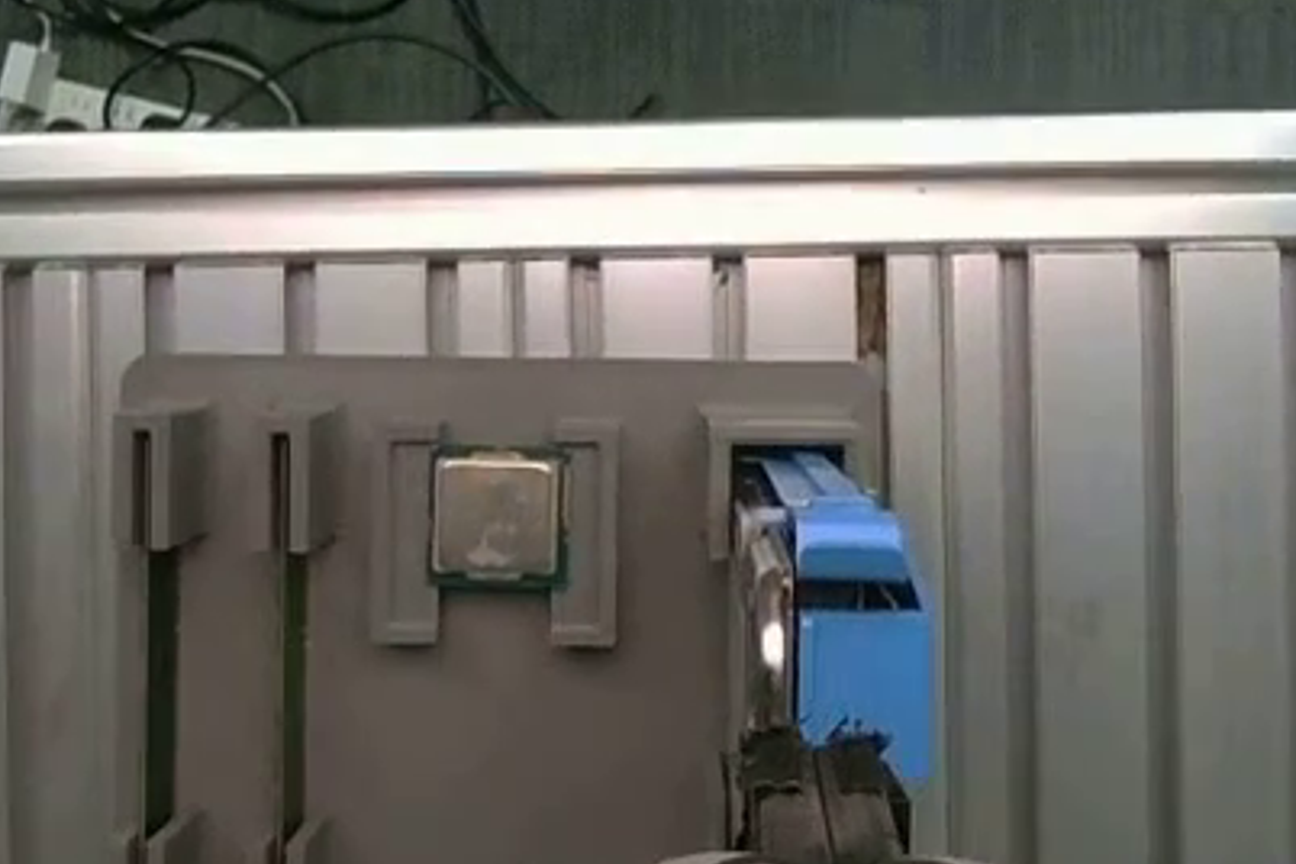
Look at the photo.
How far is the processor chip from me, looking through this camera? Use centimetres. It's 33.5 centimetres away.
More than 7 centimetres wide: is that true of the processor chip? No
